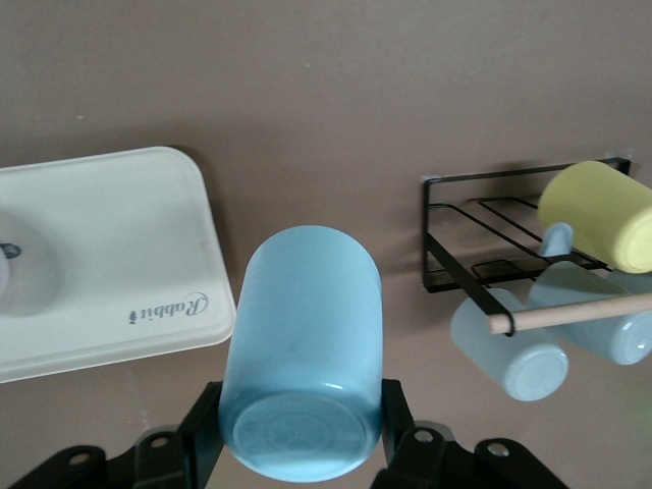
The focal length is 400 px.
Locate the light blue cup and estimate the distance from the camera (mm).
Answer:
[304, 346], 129 mm

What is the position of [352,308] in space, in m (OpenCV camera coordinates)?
(0.009, 0.023, 0.152)

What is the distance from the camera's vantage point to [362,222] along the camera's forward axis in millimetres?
420

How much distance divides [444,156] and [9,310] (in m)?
0.473

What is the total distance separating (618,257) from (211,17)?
0.373m

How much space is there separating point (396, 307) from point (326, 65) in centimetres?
27.3

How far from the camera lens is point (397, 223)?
1.398 ft

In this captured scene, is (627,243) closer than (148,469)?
No

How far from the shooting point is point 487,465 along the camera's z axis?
99mm

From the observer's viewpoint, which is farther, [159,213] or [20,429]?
[20,429]

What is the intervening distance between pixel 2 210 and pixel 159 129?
0.166 m

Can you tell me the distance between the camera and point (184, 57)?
338 millimetres

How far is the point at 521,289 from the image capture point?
1.585 feet

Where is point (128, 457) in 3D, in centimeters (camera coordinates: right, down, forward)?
(-5.8, 6.0, 11.3)

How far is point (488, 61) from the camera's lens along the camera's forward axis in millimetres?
374

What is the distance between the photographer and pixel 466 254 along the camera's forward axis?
452 millimetres

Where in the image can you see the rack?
(449, 254)

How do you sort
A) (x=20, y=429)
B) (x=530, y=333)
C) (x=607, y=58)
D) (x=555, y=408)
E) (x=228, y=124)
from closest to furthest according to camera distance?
(x=530, y=333), (x=228, y=124), (x=607, y=58), (x=20, y=429), (x=555, y=408)

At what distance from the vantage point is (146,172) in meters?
0.368
